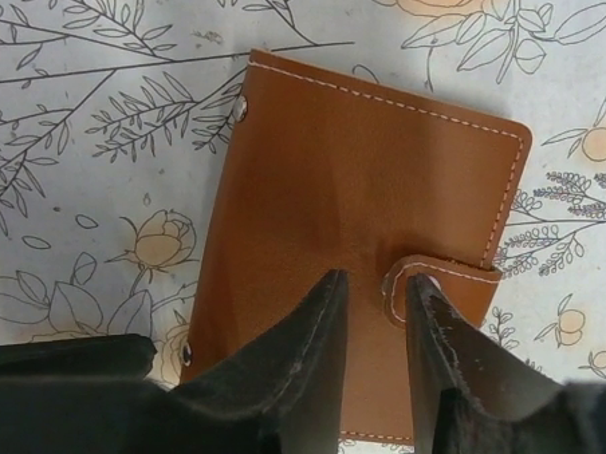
**Question:** distance from fingertips to the small brown leather folding wallet seen at (372, 174)?
A: 0.3 in
B: 1.2 in
C: 0.6 in
D: 0.2 in
**Answer:** B

